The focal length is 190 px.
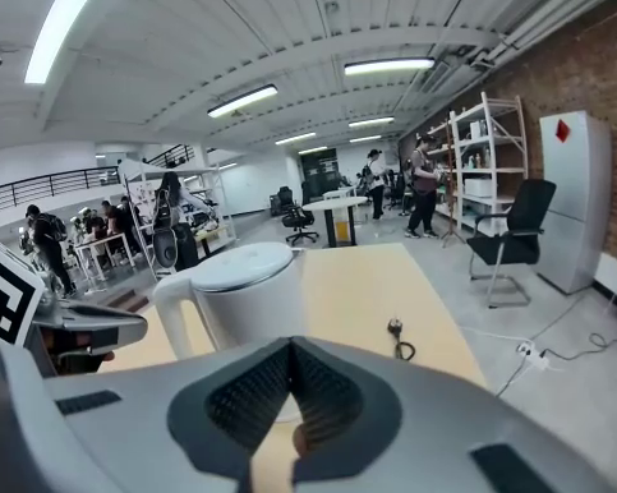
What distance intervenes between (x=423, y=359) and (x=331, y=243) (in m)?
2.761

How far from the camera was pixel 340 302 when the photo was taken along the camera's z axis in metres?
0.560

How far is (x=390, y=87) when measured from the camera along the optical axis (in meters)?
3.212

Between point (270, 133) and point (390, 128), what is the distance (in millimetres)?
3529

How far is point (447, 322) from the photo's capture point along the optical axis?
1.284 feet

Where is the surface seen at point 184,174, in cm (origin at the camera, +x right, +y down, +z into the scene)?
(-250.5, -147.0, 331.3)

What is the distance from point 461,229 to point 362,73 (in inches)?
127.18

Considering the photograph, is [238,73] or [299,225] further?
[299,225]

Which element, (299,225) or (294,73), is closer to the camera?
(294,73)

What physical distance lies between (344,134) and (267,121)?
2.238 m

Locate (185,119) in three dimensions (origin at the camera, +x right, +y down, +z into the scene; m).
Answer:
(-2.338, -2.470, 2.873)

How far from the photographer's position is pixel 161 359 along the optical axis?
374mm

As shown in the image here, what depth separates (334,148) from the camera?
5319 millimetres

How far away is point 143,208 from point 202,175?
176.1cm

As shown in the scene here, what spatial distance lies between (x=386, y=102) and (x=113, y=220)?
22.662ft

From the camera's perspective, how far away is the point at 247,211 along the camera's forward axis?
19.136 ft

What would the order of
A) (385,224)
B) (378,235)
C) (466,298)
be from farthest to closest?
(385,224) → (378,235) → (466,298)

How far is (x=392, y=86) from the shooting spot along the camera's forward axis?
125.27 inches

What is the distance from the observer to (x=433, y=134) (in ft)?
11.662

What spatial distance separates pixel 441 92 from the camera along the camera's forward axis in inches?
115.13

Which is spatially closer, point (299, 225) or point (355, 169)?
point (299, 225)

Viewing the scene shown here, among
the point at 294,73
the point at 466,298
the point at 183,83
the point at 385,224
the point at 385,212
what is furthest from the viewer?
the point at 385,212

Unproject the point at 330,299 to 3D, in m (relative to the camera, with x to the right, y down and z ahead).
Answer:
(0.067, 0.163, 0.582)
